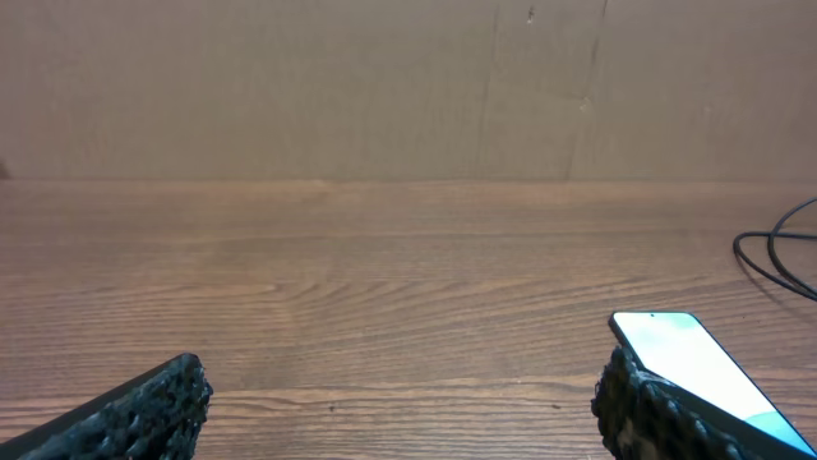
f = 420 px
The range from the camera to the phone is 330 mm.
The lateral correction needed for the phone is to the right.
